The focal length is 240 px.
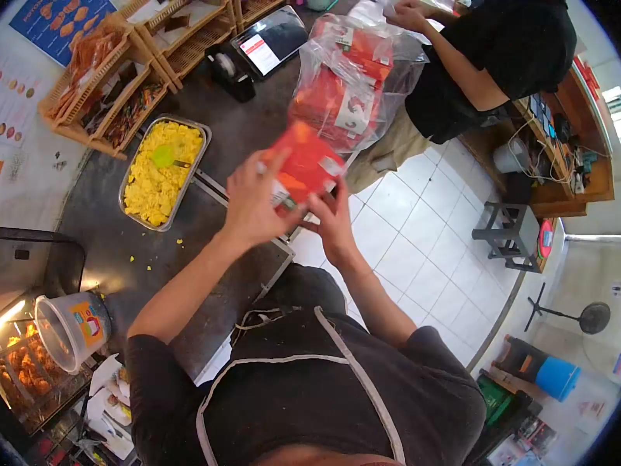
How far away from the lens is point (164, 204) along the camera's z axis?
1.761ft

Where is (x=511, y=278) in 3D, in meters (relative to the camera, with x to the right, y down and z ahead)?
(1.934, 0.443, 1.643)

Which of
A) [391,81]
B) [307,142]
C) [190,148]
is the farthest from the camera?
[190,148]

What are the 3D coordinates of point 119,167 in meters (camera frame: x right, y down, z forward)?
(-0.591, -0.204, 0.541)

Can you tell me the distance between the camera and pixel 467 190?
1582 mm

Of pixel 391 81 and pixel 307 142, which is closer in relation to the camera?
pixel 307 142

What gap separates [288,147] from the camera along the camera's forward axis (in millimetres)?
343

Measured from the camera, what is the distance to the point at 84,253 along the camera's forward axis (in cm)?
53.6

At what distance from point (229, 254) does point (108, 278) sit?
23.43 inches

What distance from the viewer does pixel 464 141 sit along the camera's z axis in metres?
1.501

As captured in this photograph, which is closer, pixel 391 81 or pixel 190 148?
pixel 391 81

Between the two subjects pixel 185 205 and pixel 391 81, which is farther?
pixel 185 205

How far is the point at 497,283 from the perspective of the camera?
5.396 feet

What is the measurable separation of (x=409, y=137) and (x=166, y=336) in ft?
2.639

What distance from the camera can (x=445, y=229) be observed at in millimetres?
1552

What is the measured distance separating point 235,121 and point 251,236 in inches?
17.75

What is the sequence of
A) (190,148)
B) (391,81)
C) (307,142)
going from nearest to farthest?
(307,142) < (391,81) < (190,148)

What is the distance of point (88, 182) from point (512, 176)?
275.3cm

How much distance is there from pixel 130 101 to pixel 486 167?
2.346m

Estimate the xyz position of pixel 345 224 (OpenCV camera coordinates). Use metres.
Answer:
(0.053, -0.013, 0.359)

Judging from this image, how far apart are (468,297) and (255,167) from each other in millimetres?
2014

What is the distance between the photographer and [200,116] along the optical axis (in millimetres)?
613

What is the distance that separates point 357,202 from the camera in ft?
4.847
